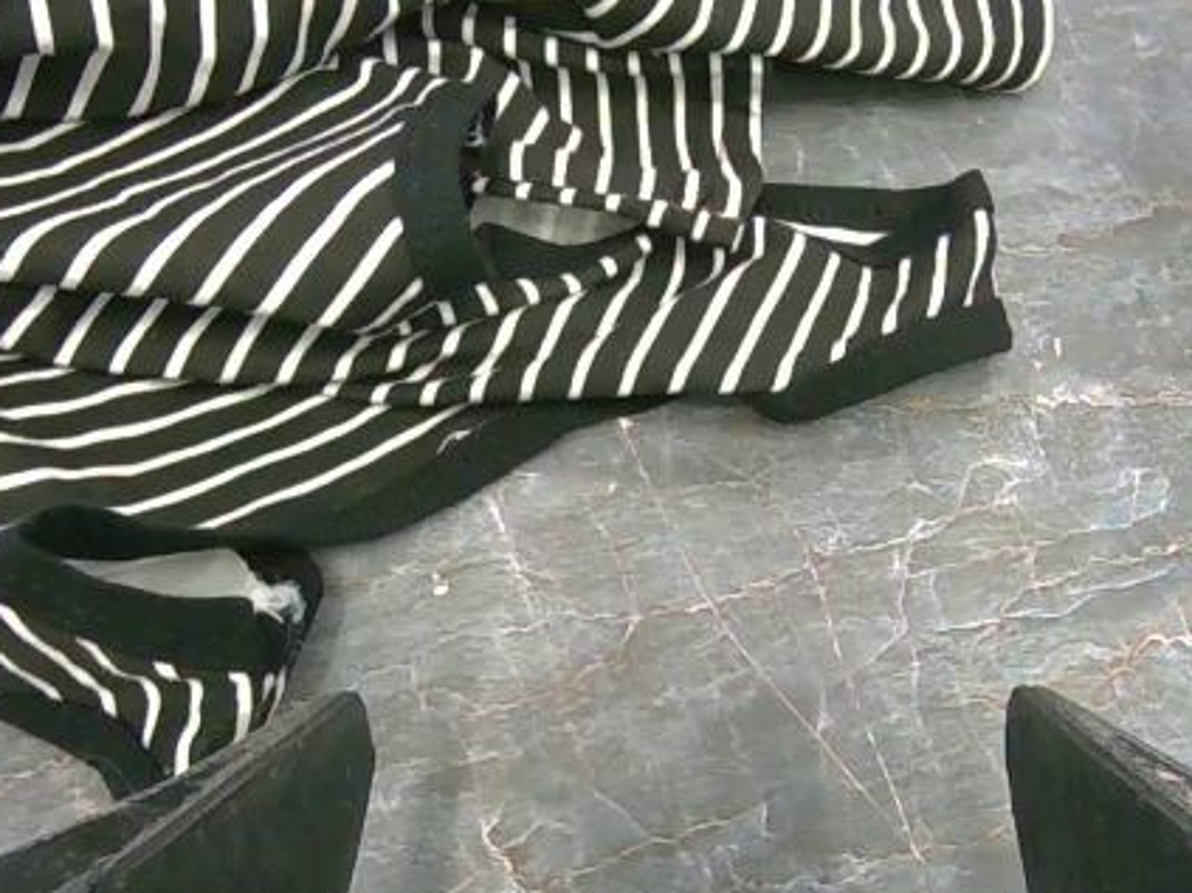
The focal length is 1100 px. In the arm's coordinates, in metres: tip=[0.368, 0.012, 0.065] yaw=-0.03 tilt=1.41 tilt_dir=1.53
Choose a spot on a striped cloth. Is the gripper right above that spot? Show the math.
Striped cloth: pixel (204, 238)
Where the gripper would land: (664, 832)
Offset right in the picture ≈ -0.085 m
Offset up in the picture ≈ 0.090 m
Picture right, in the arm's axes = (cos(yaw), sin(yaw)) = (cos(-0.03), sin(-0.03)) = (1.000, -0.030)
Picture up, in the arm's axes = (-sin(yaw), cos(yaw)) = (0.030, 1.000)
Move = offset right × picture right + offset up × picture up = -0.085 × (1.000, -0.030) + 0.090 × (0.030, 1.000) = (-0.082, 0.093) m
Goal = tip + move = (0.368, 0.012) + (-0.082, 0.093) = (0.286, 0.105) m
Distance to move = √((-0.082)² + 0.093²) = 0.124 m
Lined up (within 0.02 m)? 0.124 ≥ 0.02, so no
